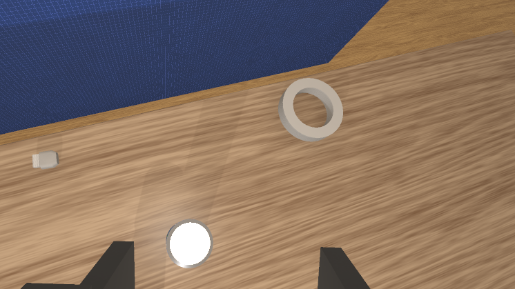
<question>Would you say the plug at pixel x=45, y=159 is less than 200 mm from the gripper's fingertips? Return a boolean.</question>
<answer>False</answer>
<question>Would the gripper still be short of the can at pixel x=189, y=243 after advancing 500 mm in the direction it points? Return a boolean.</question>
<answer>False</answer>
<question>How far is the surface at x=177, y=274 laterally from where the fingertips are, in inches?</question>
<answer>Left: 3.0 in</answer>
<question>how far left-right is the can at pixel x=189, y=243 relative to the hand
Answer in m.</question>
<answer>Left: 0.044 m</answer>
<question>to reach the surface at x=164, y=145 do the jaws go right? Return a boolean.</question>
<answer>False</answer>
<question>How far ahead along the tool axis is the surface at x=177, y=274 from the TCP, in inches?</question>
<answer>12.4 in</answer>
